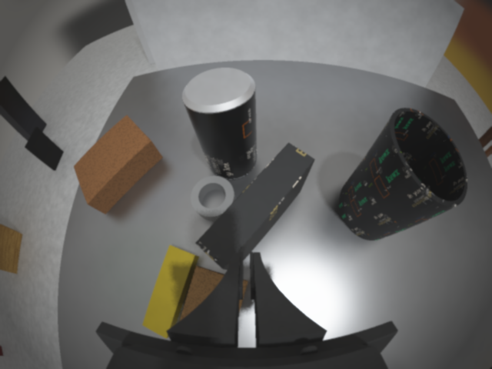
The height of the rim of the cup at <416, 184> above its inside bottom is 12.6 cm.
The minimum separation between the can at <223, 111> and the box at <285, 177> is 3.5 cm.
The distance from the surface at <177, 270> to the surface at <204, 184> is 10.4 cm.
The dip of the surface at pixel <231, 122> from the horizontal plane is 90 degrees.
